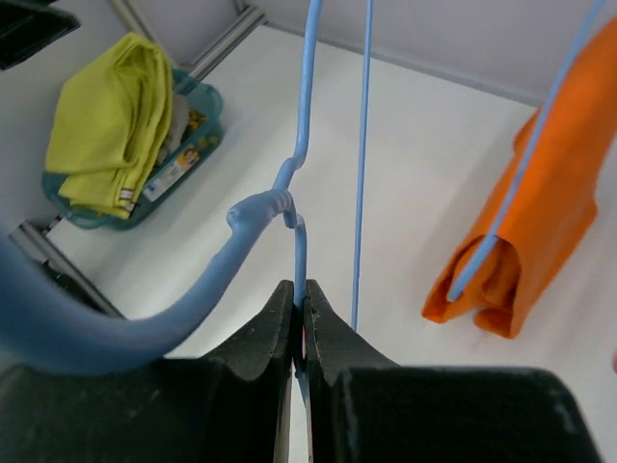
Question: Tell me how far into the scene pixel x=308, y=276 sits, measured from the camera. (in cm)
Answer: Looks like 59.5 cm.

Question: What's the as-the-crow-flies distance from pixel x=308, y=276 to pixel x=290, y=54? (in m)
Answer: Approximately 0.550 m.

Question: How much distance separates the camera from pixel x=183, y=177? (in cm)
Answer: It's 75.3 cm away.

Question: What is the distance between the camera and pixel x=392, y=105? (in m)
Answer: Looks like 0.721 m.

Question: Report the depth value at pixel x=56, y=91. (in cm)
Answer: Around 72.5 cm.

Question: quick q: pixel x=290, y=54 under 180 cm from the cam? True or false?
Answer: True

